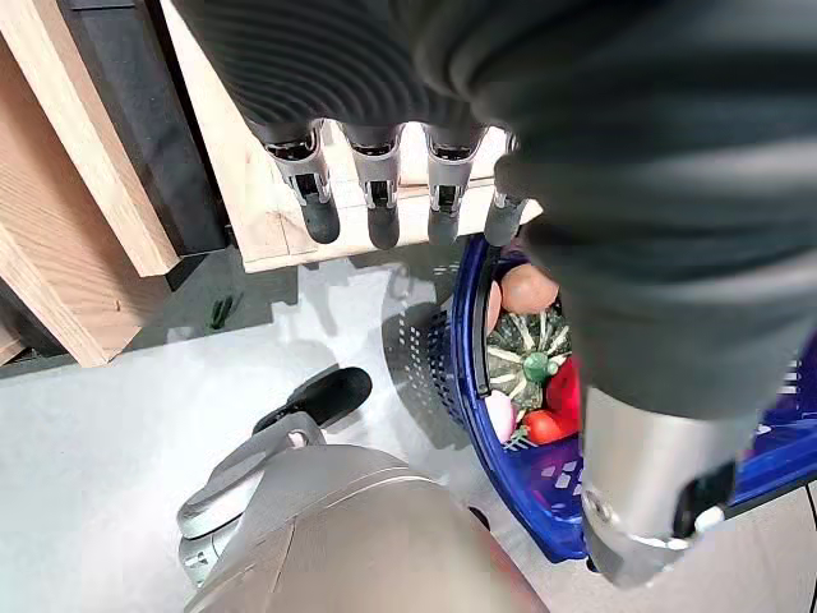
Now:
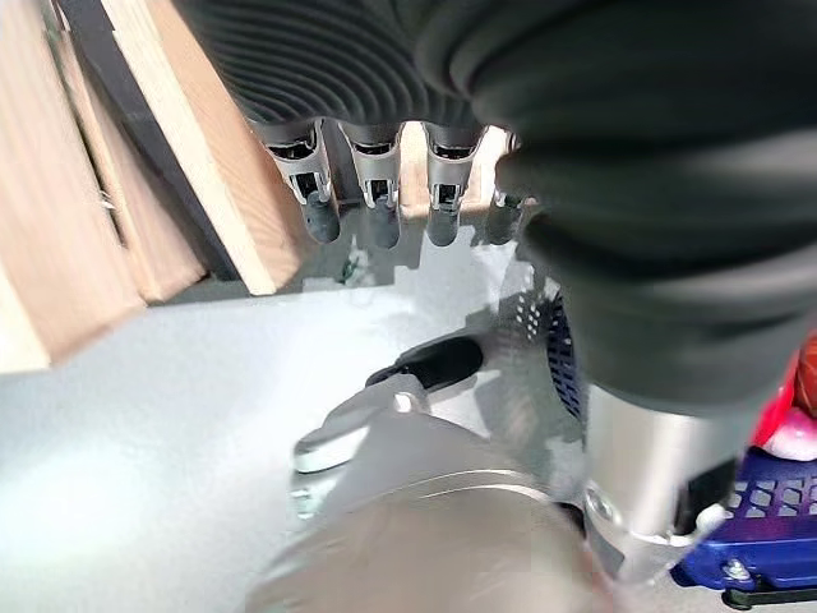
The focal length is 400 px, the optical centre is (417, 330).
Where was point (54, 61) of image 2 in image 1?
out of view
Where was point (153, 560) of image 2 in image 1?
out of view
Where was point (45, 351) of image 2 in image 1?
out of view
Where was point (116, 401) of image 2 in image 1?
out of view
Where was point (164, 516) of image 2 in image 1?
out of view
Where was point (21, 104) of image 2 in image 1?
out of view
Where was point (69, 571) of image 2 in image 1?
out of view
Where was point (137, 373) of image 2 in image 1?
out of view
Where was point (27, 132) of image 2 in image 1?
out of view
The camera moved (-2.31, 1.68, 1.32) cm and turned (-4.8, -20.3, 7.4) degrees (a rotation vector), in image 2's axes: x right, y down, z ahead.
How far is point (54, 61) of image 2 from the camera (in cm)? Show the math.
In image 1: out of view, so can't triangulate
Estimated depth: about 16.0 cm
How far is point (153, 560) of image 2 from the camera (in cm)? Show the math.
In image 1: out of view, so can't triangulate
Estimated depth: about 69.0 cm
